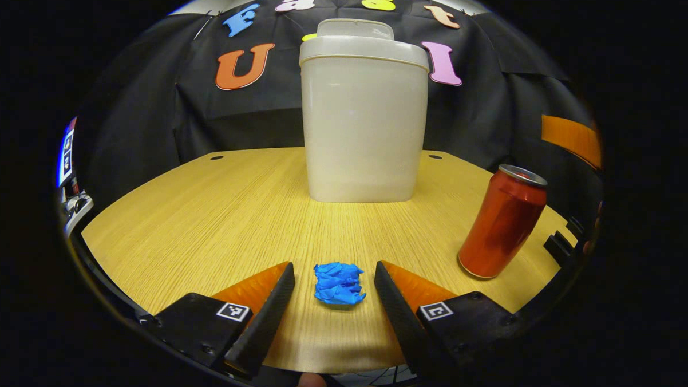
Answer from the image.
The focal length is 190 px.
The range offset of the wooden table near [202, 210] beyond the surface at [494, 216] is 11 cm.
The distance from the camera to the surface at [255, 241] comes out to 19 cm.
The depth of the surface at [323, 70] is 18 cm.
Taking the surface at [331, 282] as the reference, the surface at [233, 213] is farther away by 11 cm.
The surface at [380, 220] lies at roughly 24 cm from the camera.
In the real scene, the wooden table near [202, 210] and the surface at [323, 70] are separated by 30 cm, point to point.
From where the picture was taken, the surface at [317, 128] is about 23 cm away.
